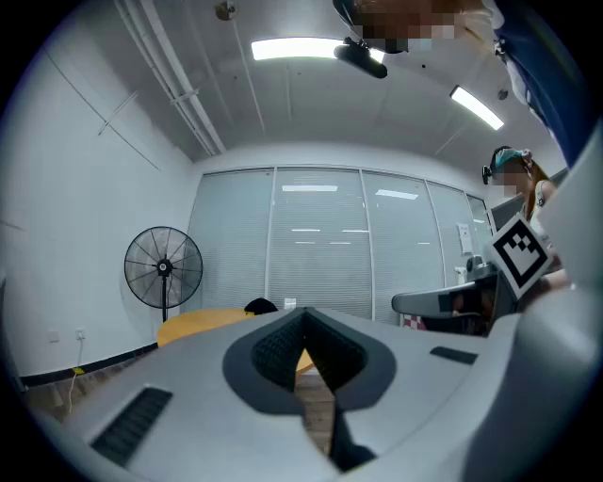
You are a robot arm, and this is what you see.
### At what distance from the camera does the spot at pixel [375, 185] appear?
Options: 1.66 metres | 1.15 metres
1.66 metres

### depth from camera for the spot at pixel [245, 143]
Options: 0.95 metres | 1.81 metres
1.81 metres

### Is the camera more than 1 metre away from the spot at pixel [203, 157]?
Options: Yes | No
Yes

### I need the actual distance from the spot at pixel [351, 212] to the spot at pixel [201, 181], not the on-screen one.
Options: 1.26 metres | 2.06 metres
2.06 metres

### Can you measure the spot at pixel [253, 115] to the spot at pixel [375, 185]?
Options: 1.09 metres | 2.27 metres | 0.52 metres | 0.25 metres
2.27 metres

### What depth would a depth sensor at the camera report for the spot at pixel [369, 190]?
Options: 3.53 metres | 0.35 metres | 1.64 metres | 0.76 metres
1.64 metres

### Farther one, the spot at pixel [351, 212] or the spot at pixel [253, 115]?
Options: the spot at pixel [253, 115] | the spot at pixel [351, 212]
the spot at pixel [253, 115]

